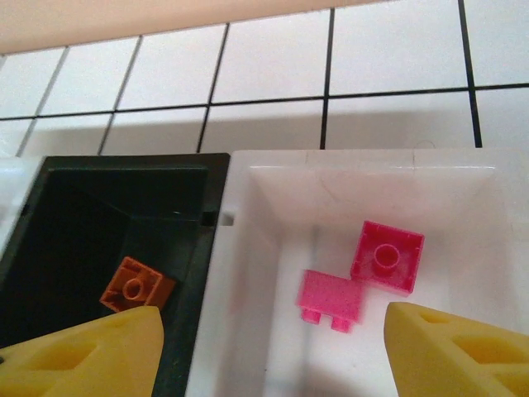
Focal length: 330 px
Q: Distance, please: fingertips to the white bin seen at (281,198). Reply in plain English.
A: Straight-line range from the fingertips to the white bin seen at (281,198): 88 millimetres.
